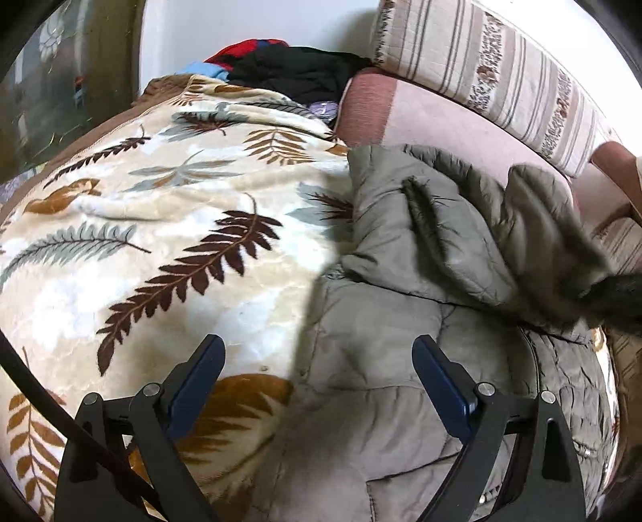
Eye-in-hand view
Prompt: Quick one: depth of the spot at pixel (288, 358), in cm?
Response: around 17.3 cm

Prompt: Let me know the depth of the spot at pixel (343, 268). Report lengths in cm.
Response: around 20.4 cm

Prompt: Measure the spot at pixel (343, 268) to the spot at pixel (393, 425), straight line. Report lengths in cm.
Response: around 12.8 cm

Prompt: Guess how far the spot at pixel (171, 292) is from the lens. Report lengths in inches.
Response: around 6.9 in

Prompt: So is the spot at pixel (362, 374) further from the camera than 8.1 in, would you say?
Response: no

